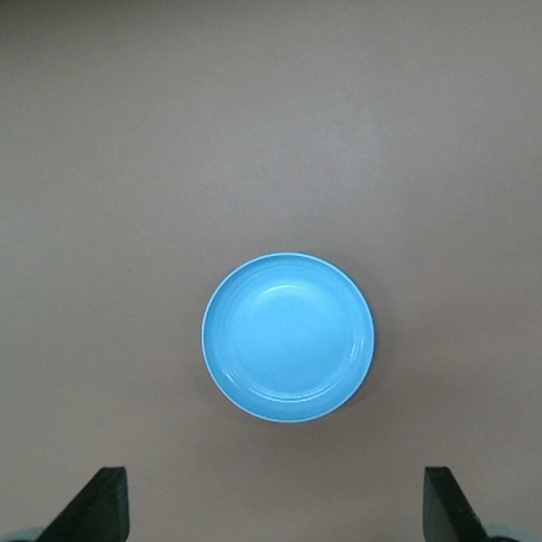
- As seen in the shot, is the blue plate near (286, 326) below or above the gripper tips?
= Above.
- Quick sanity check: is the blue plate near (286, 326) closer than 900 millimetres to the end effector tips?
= Yes.
